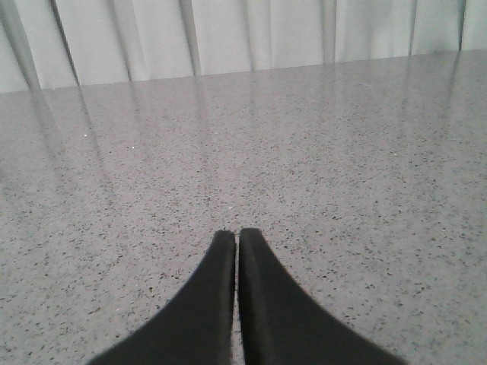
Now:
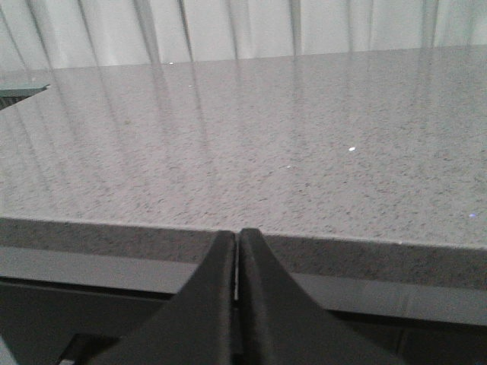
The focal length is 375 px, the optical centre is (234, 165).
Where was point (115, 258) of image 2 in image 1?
out of view
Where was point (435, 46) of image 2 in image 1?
[336, 61]
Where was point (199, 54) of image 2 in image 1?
[86, 76]
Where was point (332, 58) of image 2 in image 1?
[232, 77]
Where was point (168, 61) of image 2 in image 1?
[49, 87]
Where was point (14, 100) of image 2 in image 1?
out of view
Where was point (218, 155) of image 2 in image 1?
[63, 227]
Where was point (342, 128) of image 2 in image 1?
[225, 174]
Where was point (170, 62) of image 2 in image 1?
[52, 88]
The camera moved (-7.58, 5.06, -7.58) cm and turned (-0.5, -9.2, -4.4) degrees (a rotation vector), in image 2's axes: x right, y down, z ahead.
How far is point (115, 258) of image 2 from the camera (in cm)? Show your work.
Same point in image 1: out of view, so can't triangulate
Depth: about 33.9 cm
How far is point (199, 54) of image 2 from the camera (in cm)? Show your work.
Same point in image 1: (86, 76)
Lens distortion: small
With the camera's turn undone = (86, 76) rotated by (0.5, 9.2, 4.4) degrees = (159, 68)
Shift in x = 159 - 199 = -40 px
Pixels from centre = 159 - 234 = -75 px
Depth = (focal length * move right - pixels from centre * move ahead) / shift = (375 * (-7.58) - (-75) * (-7.58)) / (-40) = (-2842.5 - 568.5) / (-40) = -3411 / (-40) = 85.3 cm
